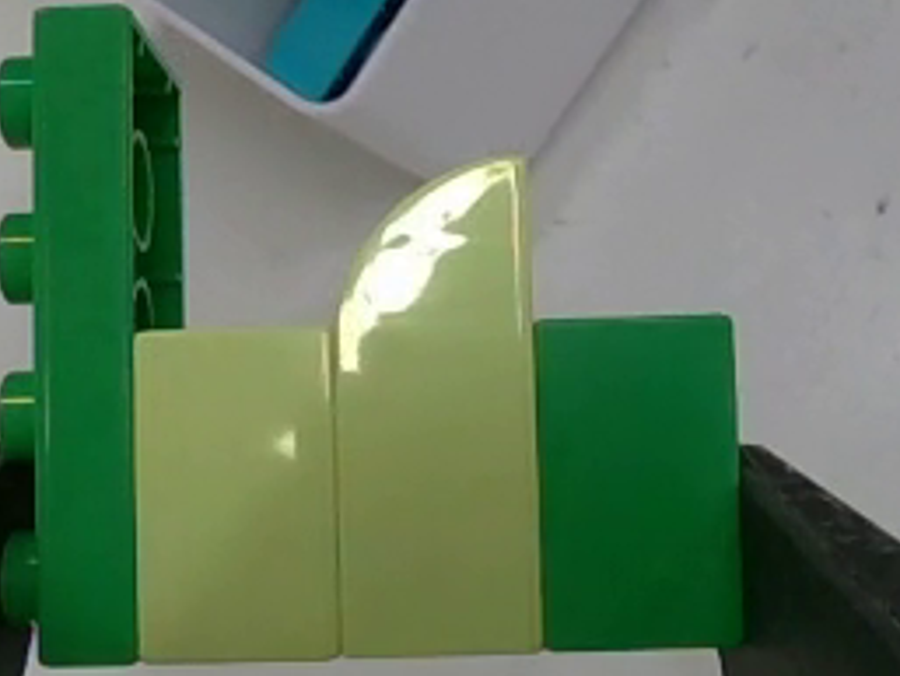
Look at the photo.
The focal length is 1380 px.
If the yellow-green lego at (229, 401) started tipping sideways toward the green brick at (635, 390), which side of the yellow-green lego at (229, 401), right or left as the camera sees it, would need a brace?
(A) right (B) left
A
If you subtract the horizontal image position of the yellow-green lego at (229, 401) from that of the green brick at (635, 390), measured from the left edge, is the result positive?
(A) yes (B) no
A
